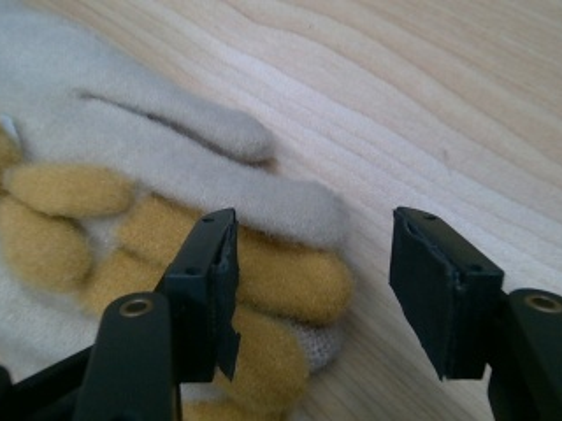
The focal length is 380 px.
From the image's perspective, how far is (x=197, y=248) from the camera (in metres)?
0.076

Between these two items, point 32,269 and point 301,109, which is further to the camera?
point 301,109

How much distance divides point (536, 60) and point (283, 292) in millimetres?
132

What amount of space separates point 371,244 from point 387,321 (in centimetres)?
2.5

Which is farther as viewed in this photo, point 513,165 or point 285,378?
point 513,165

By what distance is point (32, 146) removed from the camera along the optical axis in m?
0.113

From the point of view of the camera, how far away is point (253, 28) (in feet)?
0.520

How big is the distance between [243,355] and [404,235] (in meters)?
0.048

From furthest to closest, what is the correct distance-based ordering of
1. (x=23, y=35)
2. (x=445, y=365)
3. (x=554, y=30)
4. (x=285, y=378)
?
(x=554, y=30) → (x=23, y=35) → (x=285, y=378) → (x=445, y=365)

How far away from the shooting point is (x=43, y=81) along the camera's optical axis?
0.120 m

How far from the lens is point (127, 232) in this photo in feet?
0.323

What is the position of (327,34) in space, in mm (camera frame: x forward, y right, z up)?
(154, 19, 72)

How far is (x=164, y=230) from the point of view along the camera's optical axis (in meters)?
0.099

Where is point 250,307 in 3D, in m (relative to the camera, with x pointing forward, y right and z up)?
(0.096, -0.008, -0.025)

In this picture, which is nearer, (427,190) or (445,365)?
(445,365)

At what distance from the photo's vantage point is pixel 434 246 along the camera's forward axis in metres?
0.076

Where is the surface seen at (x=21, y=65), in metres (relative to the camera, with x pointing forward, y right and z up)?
(0.121, -0.083, 0.046)

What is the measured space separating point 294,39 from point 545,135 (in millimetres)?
100

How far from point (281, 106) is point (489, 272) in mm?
101

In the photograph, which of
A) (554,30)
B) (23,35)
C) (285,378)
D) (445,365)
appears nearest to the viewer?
(445,365)

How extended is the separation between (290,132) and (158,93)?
0.049m

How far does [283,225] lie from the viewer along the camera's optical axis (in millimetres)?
100

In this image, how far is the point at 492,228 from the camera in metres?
0.124
